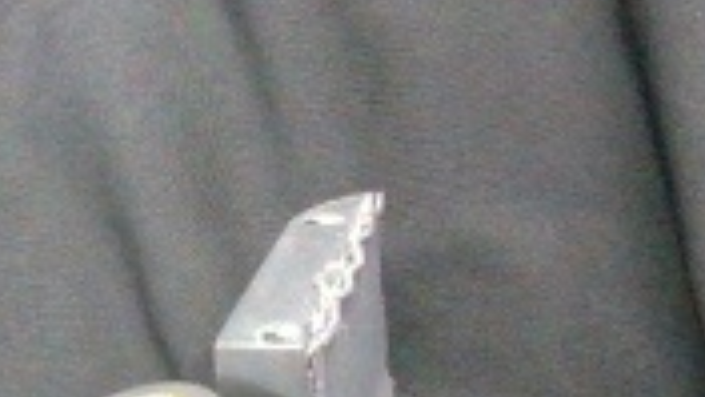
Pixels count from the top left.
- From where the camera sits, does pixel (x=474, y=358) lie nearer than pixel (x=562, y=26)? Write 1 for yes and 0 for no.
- 1
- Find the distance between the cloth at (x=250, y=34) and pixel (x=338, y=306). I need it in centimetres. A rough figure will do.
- A straight line from the cloth at (x=250, y=34) to pixel (x=338, y=306) would be 9 centimeters long.
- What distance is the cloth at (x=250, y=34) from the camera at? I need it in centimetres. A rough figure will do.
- In camera coordinates, the cloth at (x=250, y=34) has a depth of 15 centimeters.
